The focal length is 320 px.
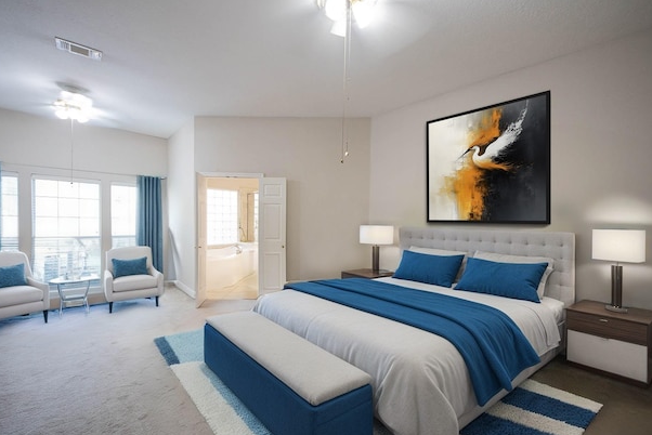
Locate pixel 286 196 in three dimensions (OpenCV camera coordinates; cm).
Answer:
(-63, -33, 516)

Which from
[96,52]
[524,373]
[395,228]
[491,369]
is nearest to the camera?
[491,369]

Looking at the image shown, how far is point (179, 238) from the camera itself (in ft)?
19.6

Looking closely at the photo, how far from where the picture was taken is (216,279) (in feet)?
20.9

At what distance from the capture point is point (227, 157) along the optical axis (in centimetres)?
520

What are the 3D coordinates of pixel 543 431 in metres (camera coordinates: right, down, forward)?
(1.32, 1.31, 1.97)

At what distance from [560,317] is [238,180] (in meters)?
6.94

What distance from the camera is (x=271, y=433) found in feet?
6.44

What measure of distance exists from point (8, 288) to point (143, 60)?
332 cm

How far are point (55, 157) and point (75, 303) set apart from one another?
2330 millimetres

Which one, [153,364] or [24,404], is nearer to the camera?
[24,404]

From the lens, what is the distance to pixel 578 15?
8.45 ft

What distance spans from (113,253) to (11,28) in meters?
3.24

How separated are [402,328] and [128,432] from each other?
183 cm

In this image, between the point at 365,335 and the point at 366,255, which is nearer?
the point at 365,335

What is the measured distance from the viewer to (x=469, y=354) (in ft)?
6.29

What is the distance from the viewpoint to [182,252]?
5.90 m

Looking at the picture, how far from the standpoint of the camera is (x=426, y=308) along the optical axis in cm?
240

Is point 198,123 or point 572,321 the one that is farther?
point 198,123

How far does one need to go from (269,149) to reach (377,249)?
232 cm

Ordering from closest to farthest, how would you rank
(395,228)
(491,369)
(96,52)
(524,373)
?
1. (491,369)
2. (524,373)
3. (96,52)
4. (395,228)

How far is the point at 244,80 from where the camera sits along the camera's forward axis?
3816mm

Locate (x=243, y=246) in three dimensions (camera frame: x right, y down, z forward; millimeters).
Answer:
(-2009, 697, 7849)
